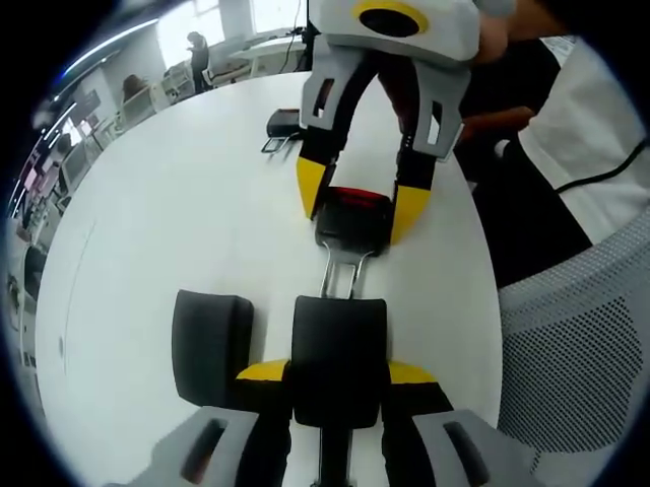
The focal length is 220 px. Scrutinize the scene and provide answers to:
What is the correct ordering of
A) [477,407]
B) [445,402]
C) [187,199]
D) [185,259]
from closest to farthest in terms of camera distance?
[445,402], [477,407], [185,259], [187,199]

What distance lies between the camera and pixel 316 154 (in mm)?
126

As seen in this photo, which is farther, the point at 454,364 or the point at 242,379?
the point at 454,364

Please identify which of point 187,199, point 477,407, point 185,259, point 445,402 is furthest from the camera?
point 187,199

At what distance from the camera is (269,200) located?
177 mm

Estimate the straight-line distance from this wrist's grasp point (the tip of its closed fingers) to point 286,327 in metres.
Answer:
0.040

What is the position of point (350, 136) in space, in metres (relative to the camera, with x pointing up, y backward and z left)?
(0.142, -0.219, -0.021)

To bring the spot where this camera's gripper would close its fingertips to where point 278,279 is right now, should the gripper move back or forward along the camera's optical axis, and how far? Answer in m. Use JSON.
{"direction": "forward", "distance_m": 0.031}

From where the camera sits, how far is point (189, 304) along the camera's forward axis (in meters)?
0.110

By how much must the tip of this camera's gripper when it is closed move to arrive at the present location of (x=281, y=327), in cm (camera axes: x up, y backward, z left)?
(1.4, -1.7, 3.7)

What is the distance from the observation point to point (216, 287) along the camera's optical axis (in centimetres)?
14.3

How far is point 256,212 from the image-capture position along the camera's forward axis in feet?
0.563

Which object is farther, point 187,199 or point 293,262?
point 187,199

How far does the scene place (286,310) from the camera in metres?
0.138

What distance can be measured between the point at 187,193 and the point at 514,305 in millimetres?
327

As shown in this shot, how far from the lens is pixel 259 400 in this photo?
67 mm

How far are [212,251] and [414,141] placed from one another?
166mm

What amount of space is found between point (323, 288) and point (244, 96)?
1.280 feet

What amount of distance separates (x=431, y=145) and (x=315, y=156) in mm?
73

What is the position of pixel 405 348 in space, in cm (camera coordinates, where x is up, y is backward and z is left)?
(-5.9, -12.7, -4.8)

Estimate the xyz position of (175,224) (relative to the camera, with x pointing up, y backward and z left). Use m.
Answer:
(0.034, -0.168, 0.154)

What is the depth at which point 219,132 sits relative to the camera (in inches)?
9.24

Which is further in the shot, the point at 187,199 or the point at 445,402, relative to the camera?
the point at 187,199

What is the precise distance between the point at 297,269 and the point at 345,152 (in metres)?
0.136

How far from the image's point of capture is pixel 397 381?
0.269 ft

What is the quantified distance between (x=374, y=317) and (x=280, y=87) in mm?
421

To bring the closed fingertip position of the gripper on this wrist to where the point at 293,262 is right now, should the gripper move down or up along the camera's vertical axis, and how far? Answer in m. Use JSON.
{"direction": "up", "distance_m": 0.056}
